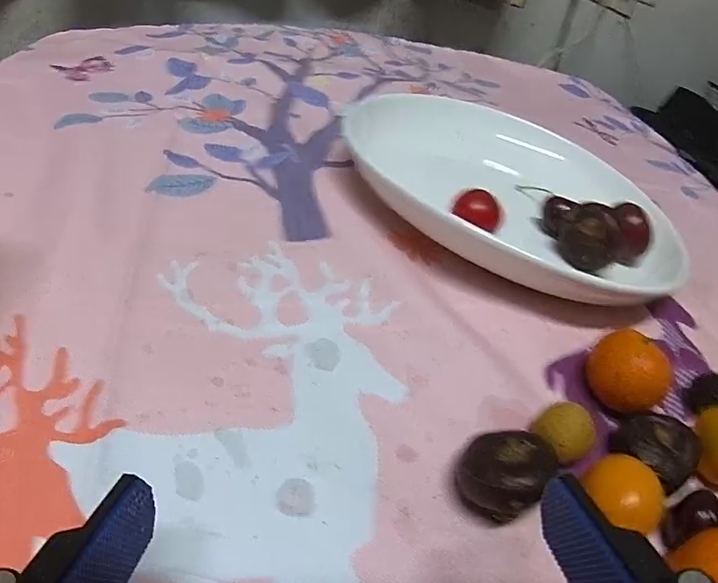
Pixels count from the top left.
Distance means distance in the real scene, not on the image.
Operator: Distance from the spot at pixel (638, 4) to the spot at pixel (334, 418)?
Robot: 150.0 cm
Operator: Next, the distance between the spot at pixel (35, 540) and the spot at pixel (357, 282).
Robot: 17.9 cm
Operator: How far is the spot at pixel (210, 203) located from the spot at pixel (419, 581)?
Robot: 22.1 cm
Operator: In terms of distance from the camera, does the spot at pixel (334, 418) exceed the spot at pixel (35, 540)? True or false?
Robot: true
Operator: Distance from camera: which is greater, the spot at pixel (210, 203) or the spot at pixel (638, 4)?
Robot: the spot at pixel (638, 4)
